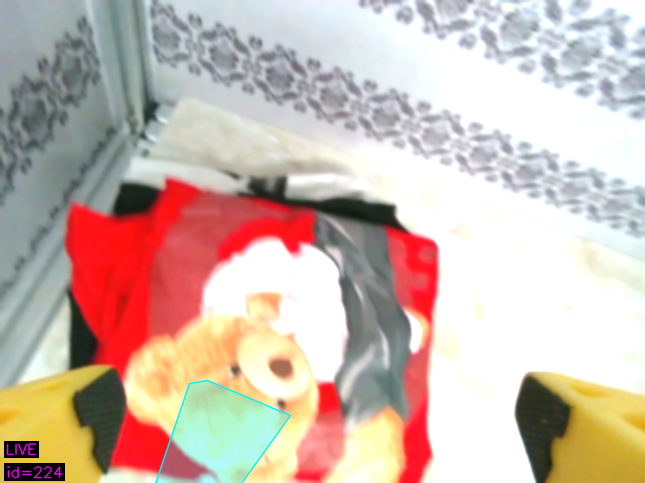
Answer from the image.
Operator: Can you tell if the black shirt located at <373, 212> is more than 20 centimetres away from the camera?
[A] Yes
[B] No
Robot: A
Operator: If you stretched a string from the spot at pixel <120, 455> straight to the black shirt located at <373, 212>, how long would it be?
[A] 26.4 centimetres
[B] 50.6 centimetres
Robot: A
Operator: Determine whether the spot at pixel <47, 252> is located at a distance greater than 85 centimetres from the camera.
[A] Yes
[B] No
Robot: B
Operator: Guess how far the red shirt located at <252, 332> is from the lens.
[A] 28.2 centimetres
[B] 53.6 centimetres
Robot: A
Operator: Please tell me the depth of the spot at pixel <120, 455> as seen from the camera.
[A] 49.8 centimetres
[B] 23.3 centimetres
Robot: B
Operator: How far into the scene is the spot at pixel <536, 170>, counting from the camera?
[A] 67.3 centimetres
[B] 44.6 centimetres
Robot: B
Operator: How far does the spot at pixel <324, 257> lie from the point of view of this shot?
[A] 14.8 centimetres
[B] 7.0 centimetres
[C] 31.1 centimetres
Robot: C
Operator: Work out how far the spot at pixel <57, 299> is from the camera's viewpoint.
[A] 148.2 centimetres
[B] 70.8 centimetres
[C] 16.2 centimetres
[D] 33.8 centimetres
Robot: D
